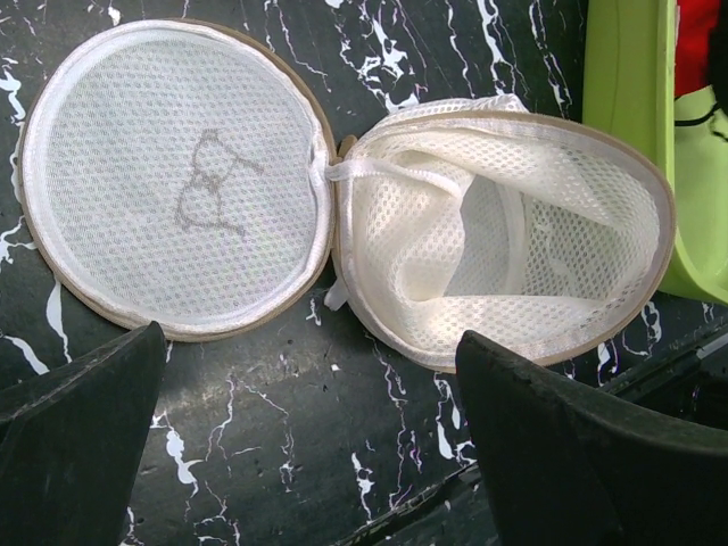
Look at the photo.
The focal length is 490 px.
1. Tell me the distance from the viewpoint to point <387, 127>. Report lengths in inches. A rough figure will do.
11 inches
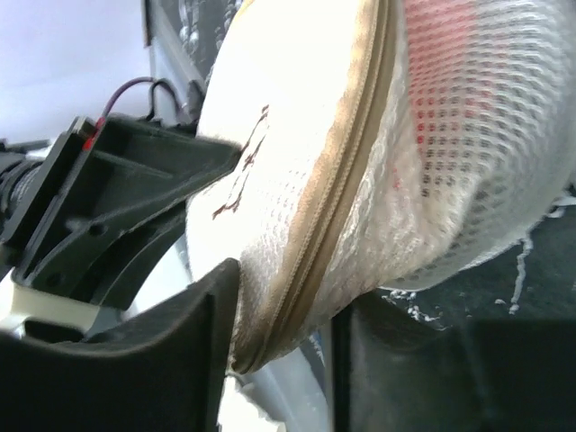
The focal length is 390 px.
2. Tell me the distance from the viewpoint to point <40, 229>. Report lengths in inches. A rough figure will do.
8 inches
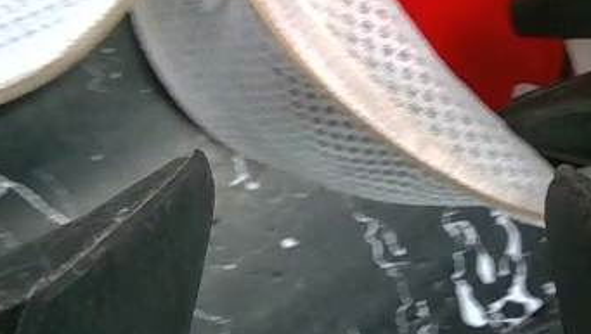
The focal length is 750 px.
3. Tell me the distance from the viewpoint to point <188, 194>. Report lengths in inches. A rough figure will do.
5 inches
